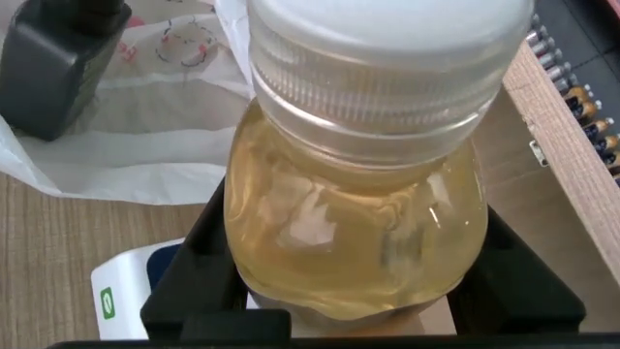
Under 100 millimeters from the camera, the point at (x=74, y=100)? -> no
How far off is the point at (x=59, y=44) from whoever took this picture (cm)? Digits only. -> 16.3
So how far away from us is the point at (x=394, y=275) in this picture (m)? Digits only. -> 0.074
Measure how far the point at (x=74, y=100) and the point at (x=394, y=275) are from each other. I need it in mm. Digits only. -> 219
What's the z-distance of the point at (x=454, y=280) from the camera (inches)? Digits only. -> 2.9
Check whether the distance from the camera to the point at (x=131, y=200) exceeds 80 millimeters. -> yes
